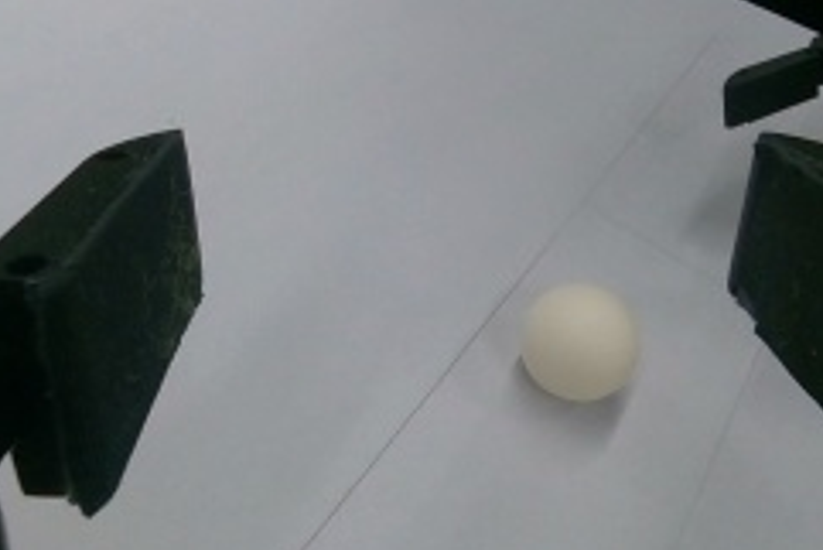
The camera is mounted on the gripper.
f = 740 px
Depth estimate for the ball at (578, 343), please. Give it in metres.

0.237 m.

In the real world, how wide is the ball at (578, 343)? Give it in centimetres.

4.0 cm.

